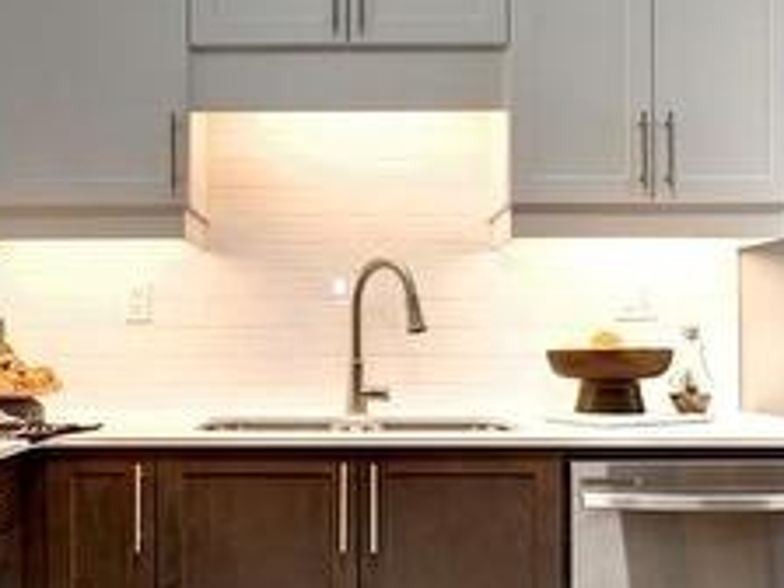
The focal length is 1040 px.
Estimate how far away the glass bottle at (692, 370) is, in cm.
275.8
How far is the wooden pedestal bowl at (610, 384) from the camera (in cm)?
252.1
